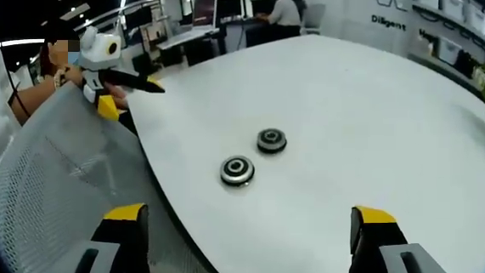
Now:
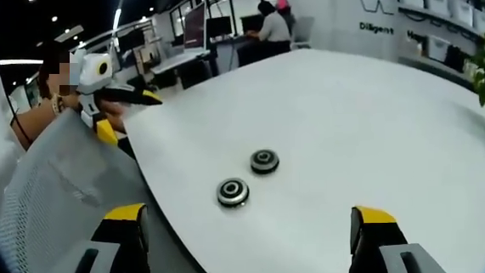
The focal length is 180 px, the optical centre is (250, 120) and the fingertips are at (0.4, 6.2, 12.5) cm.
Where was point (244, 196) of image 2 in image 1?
[249, 176]
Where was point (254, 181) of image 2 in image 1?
[260, 160]
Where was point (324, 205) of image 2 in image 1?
[330, 192]
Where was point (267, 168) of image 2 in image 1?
[274, 148]
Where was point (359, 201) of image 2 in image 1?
[360, 200]
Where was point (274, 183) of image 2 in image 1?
[280, 164]
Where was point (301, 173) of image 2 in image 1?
[308, 156]
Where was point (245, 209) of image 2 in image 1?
[249, 189]
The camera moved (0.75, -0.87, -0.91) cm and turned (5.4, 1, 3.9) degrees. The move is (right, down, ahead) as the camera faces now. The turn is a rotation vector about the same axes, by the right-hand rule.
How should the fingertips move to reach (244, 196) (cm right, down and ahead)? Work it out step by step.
Match in image 1: (249, 176)
Lens distortion: small
Corrected for the turn = (249, 176) rotated by (-5.4, -1, -3.9) degrees = (250, 195)
Shift in x = 250 − 244 = 6 px, too small to triangulate
Depth by eye ≈ 21.5 cm
Right of the camera ≈ -0.7 cm
Down from the camera ≈ 9.8 cm
From the fingertips = (right, down, depth) − fingertips = (-0.7, 9.8, 21.5) − (0.4, 6.2, 12.5) = (-1.1, 3.6, 9.0) cm
If I closed now, would that point be between the fingertips? no
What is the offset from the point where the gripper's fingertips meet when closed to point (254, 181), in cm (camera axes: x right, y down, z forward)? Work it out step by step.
Match in image 1: (260, 160)
Lens distortion: small
Corrected for the turn = (260, 160) rotated by (-5.4, -1, -3.9) degrees = (260, 177)
Shift in x = 260 − 254 = 6 px, too small to triangulate
Depth by eye ≈ 25.2 cm
Right of the camera ≈ 0.6 cm
Down from the camera ≈ 8.9 cm
From the fingertips = (right, down, depth) − fingertips = (0.6, 8.9, 25.2) − (0.4, 6.2, 12.5) = (0.2, 2.7, 12.7) cm
If I closed now, would that point be between the fingertips? no
